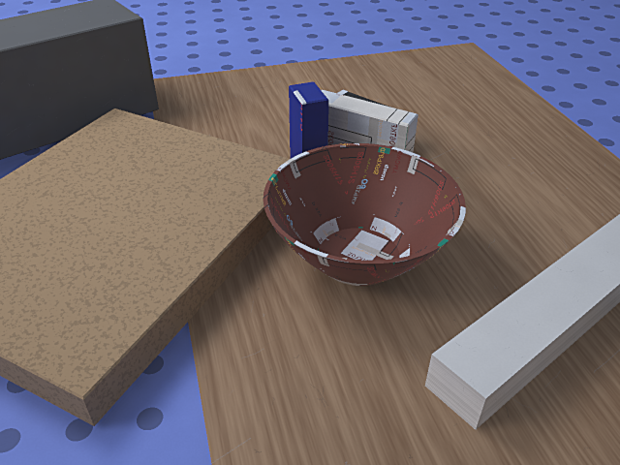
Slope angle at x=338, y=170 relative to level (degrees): 58
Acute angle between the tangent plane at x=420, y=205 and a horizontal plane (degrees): 55
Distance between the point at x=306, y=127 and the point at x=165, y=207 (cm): 9.8
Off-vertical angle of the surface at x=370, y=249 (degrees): 90
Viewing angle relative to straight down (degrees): 50
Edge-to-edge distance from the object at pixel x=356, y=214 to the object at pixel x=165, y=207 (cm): 1.4
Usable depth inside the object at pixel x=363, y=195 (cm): 4.0
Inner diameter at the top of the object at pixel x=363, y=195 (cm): 9.8
